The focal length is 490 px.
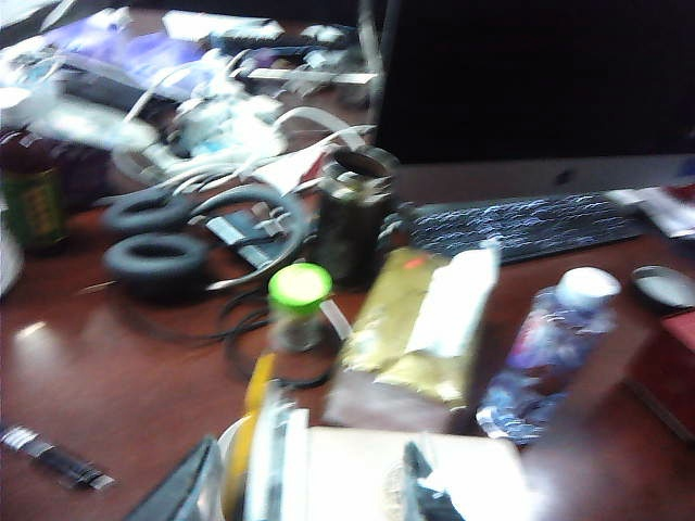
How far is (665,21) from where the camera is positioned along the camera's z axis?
604mm

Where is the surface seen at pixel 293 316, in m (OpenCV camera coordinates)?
(-0.057, 0.054, 0.466)

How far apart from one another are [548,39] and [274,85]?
2.153ft

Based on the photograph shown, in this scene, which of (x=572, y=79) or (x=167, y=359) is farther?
(x=572, y=79)

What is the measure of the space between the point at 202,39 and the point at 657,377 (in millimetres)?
1101

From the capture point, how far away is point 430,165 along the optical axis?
617mm

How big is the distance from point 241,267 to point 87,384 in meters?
0.208

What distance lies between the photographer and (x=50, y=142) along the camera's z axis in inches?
20.24

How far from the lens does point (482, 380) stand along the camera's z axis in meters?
0.522

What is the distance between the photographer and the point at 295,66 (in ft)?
3.781

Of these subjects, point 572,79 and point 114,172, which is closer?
point 572,79

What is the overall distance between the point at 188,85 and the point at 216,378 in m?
0.595

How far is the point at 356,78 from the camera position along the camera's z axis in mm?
1055

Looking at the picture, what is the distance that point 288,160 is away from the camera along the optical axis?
0.807 meters

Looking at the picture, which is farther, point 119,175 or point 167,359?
point 119,175

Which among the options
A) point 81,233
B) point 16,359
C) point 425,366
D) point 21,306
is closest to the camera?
point 425,366

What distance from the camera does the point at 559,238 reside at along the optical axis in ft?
2.520

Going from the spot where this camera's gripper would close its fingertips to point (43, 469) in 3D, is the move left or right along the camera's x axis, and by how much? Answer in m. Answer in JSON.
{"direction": "left", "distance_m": 0.226}

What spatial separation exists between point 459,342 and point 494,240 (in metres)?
0.369

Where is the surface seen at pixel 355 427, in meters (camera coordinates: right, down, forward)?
(0.002, 0.146, 0.428)

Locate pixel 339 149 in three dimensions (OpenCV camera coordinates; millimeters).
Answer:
(-16, -121, 545)

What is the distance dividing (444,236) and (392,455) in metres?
0.423

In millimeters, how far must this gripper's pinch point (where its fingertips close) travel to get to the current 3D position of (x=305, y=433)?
255

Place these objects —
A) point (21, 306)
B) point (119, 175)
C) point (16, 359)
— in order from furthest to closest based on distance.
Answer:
point (119, 175) > point (21, 306) > point (16, 359)

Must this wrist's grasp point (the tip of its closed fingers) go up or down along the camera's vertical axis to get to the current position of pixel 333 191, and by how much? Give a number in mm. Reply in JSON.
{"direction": "up", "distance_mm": 108}

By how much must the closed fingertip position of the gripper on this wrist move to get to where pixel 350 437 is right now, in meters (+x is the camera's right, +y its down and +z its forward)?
(0.007, 0.086, 0.243)

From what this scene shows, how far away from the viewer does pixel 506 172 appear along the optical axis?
0.677 metres
